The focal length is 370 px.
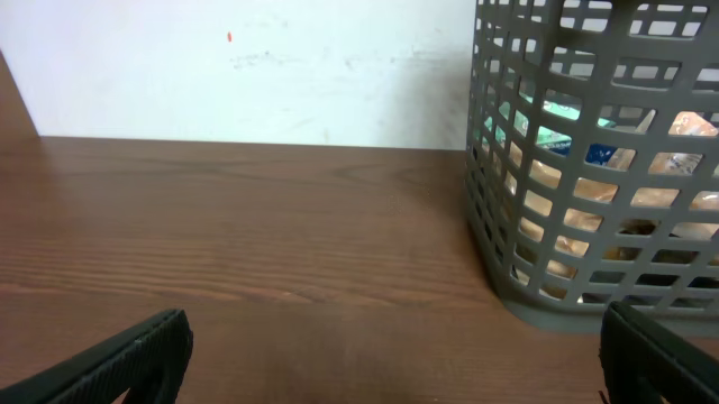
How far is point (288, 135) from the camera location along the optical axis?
614mm

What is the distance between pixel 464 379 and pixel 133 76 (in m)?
0.618

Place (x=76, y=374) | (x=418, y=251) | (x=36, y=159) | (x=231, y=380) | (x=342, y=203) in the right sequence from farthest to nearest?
1. (x=36, y=159)
2. (x=342, y=203)
3. (x=418, y=251)
4. (x=231, y=380)
5. (x=76, y=374)

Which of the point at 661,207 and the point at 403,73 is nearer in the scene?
the point at 661,207

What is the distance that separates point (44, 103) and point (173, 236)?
1.370 feet

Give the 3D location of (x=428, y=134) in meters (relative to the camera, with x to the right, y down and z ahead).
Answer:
(0.111, -0.115, 0.614)

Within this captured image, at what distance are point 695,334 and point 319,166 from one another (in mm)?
455

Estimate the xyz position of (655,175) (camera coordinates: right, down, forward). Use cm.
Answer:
(16.3, -1.5, 20.0)

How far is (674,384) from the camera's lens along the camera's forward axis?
6.5 centimetres

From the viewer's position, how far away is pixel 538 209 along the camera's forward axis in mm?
249

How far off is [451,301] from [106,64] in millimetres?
603

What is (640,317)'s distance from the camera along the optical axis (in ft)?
0.265

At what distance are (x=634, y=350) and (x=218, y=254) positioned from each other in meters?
0.358

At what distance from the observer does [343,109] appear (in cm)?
59.1

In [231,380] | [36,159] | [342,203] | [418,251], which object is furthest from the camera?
[36,159]

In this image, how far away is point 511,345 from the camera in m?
0.289

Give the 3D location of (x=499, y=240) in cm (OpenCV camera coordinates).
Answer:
(11.4, 3.2, 30.4)

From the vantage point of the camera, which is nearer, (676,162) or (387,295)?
(676,162)

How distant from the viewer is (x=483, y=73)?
331 mm

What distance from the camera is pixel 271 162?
56.0cm

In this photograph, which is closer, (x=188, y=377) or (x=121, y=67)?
(x=188, y=377)

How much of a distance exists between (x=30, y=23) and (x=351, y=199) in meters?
0.531

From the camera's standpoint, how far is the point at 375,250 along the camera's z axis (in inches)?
15.19
